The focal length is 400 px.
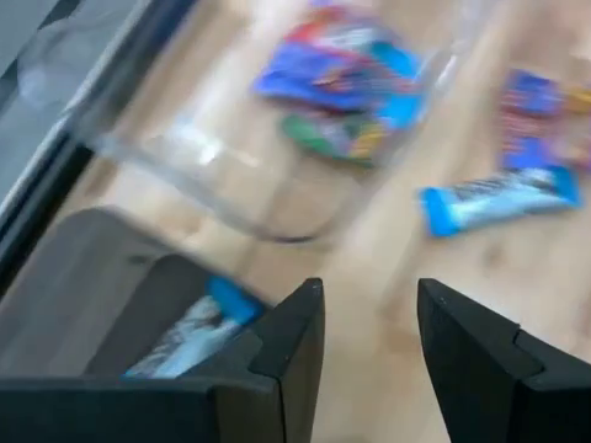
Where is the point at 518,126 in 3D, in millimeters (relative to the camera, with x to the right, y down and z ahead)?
(146, -62, 246)

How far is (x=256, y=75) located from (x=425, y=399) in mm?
245

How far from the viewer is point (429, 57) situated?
0.275 metres

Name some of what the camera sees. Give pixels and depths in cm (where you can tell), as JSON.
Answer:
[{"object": "brown bin", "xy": [124, 307], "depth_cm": 27.3}, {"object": "clear bin", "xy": [270, 147]}]

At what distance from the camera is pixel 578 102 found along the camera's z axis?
0.787 ft

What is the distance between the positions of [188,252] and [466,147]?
0.651ft

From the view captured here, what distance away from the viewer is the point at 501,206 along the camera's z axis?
9.17 inches

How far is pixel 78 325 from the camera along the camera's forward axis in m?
0.276

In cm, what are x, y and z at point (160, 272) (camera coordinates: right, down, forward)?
(-8.8, 3.4, 27.4)

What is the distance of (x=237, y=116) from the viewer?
0.289 metres

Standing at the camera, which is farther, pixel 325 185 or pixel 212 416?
pixel 325 185

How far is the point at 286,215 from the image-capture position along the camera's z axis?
0.268 meters

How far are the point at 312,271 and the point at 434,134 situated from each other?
4.85 inches

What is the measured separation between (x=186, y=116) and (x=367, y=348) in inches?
8.02

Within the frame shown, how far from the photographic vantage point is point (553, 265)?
0.763 feet

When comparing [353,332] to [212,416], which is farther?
[353,332]

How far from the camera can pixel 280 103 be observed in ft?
0.910

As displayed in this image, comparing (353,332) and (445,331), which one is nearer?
(445,331)
